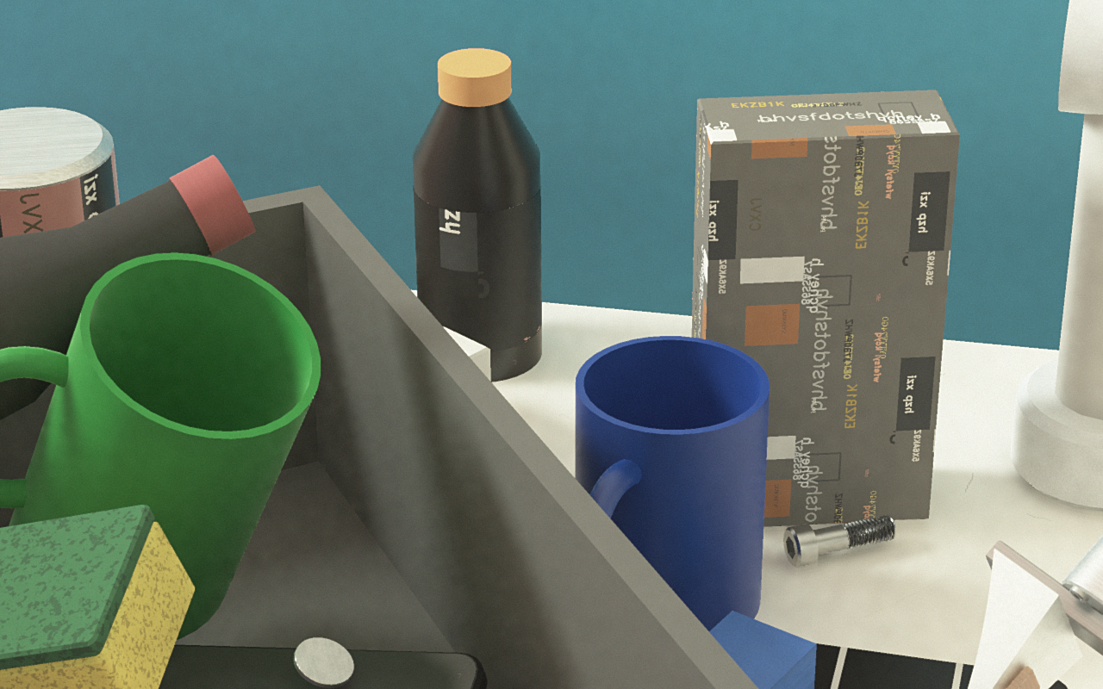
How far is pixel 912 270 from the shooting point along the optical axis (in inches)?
36.81

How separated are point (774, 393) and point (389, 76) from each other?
39.5 cm

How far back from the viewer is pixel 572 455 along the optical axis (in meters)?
1.034

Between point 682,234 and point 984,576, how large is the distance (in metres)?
0.376

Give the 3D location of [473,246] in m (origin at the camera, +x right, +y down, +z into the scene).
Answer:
(-0.032, -0.041, 1.052)

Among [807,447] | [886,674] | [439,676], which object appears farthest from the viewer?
[807,447]

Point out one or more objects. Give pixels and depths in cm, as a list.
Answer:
- bottle (480,214): 104.5 cm
- bolt (834,538): 96.1 cm

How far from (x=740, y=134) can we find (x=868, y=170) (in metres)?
0.048

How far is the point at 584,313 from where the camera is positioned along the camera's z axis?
1.138 metres

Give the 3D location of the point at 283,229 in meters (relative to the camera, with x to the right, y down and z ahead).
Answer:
(-0.102, -0.044, 0.969)

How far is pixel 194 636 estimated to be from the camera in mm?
922

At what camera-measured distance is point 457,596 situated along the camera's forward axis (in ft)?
2.942

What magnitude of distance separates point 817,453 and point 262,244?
227mm

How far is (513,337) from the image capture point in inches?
42.46

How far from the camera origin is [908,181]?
36.09 inches

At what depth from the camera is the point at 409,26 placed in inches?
49.78

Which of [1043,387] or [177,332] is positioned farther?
[1043,387]
